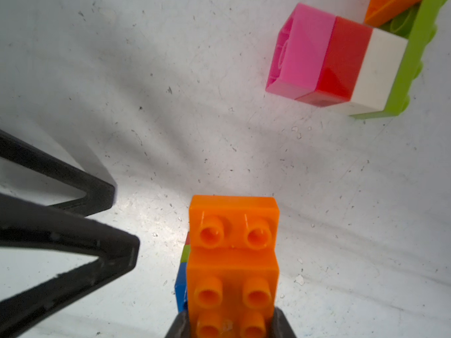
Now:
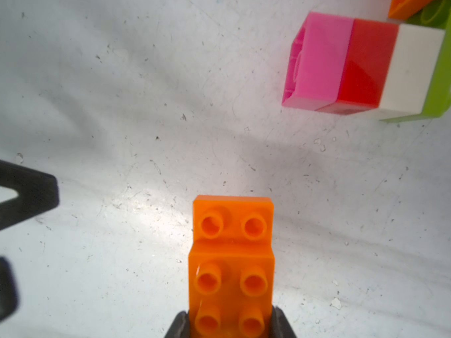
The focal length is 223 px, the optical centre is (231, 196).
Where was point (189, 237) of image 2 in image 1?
[167, 211]
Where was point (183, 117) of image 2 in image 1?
[169, 89]
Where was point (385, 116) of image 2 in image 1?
[354, 111]
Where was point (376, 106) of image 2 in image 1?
[348, 99]
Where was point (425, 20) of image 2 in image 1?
[393, 29]
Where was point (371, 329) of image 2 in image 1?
[327, 303]
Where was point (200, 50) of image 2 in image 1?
[190, 24]
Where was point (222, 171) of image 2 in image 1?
[204, 148]
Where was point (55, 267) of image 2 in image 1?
hidden
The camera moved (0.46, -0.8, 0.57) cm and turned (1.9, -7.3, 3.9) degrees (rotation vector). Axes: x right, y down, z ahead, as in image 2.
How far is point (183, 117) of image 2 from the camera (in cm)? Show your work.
Match in image 1: (169, 89)
Lens distortion: small, but non-square pixels can throw off triangulation
Depth ≈ 12.2 cm
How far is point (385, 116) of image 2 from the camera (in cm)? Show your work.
Match in image 1: (354, 111)
Lens distortion: small, but non-square pixels can throw off triangulation
Depth ≈ 10.6 cm
